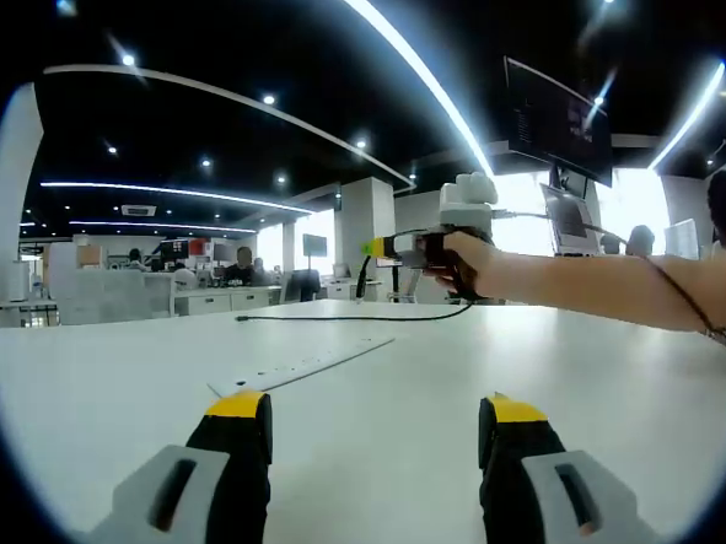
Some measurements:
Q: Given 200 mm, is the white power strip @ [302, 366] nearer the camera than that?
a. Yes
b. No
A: b
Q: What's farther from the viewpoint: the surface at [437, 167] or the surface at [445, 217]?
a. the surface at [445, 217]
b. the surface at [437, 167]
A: b
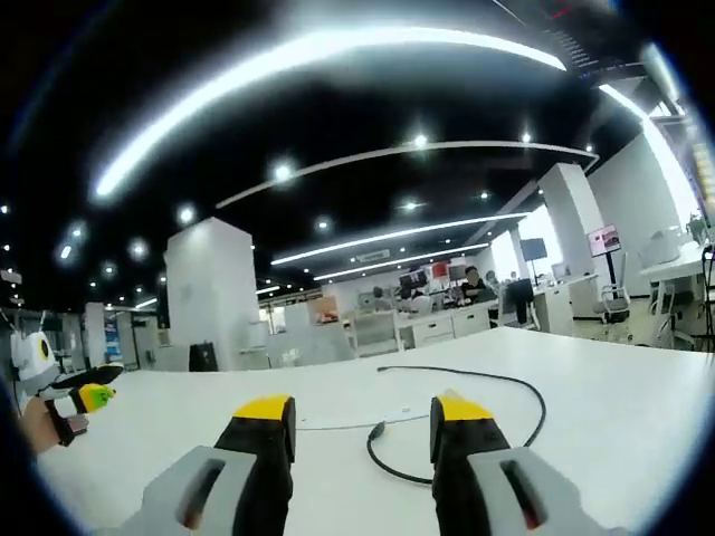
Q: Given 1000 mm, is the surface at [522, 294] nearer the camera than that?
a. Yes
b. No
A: b
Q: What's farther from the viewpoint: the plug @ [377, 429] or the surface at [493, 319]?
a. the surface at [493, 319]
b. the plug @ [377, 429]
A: a
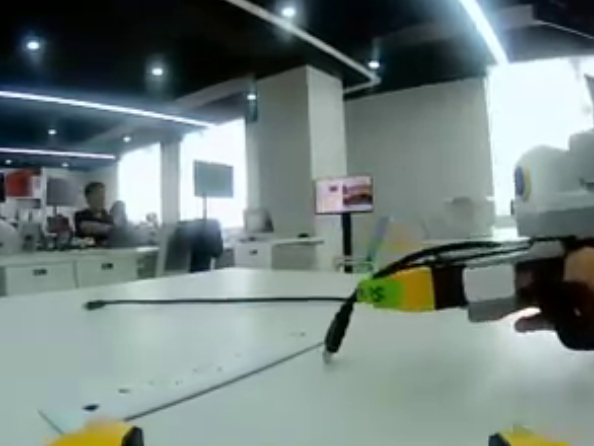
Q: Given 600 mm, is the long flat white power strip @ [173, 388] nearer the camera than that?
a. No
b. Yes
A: b
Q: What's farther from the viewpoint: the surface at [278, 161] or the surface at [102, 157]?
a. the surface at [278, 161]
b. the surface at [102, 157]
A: b
